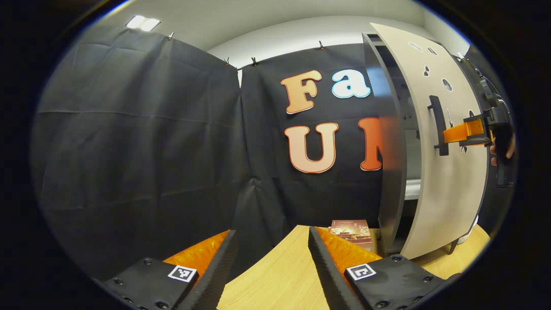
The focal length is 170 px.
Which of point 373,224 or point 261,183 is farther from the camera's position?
point 261,183

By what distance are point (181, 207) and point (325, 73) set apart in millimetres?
1199

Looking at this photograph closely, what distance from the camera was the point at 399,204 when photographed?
1.125ft

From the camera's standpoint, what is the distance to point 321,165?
90.7 cm

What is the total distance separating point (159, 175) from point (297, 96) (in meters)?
0.932

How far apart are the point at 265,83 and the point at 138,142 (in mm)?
953

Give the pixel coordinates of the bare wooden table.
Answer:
(272, 288)

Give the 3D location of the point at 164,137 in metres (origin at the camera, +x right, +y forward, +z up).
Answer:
(-0.487, 0.593, 0.089)

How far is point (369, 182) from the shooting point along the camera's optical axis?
767 millimetres

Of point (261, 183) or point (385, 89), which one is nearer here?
point (385, 89)

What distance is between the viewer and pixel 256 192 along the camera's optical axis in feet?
3.385

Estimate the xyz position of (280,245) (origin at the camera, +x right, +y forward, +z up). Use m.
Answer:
(0.027, 0.671, -0.496)

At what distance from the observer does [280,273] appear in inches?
17.70

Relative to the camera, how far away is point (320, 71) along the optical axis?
0.918 meters

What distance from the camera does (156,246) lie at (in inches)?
17.33

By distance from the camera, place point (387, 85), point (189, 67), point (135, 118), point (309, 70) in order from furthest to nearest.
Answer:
point (309, 70)
point (189, 67)
point (135, 118)
point (387, 85)

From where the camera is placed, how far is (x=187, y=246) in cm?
57.8

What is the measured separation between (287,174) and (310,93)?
24.04 inches

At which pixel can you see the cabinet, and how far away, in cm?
(388, 140), 50.0 cm
